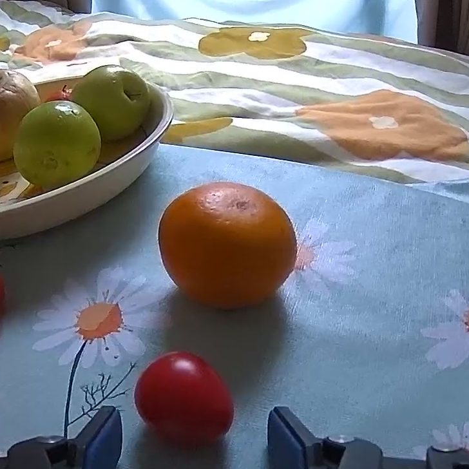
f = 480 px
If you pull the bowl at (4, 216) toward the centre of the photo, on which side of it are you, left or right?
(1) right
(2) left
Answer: 1
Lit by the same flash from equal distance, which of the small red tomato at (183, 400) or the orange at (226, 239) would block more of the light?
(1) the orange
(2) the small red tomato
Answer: 1
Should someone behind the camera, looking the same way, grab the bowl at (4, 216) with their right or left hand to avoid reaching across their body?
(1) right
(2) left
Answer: 2
